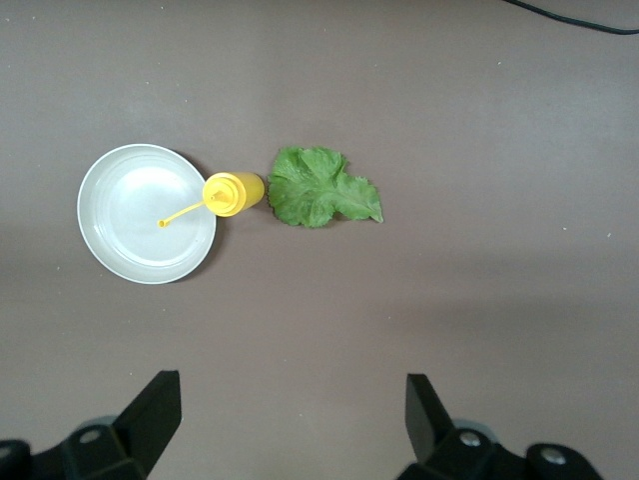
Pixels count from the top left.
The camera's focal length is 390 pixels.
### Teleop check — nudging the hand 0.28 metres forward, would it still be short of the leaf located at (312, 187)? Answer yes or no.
yes

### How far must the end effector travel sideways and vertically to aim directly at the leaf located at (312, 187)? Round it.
For the TCP to aim directly at the leaf located at (312, 187), the required in-plane correction is 0.00 metres to the right and 0.09 metres up.

